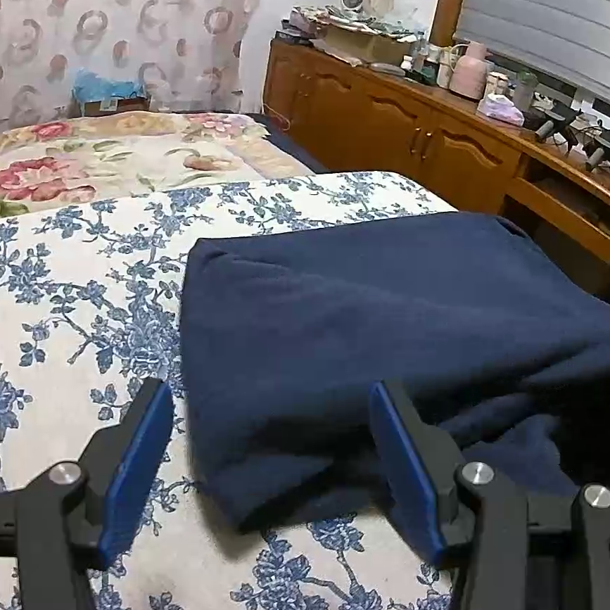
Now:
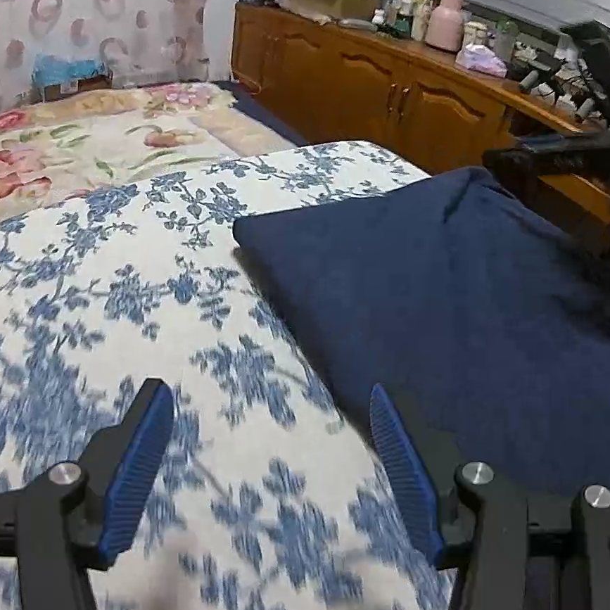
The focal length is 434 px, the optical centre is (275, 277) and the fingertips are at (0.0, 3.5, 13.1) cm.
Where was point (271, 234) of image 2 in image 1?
[309, 247]
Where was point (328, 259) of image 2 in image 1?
[358, 274]
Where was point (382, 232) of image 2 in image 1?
[410, 253]
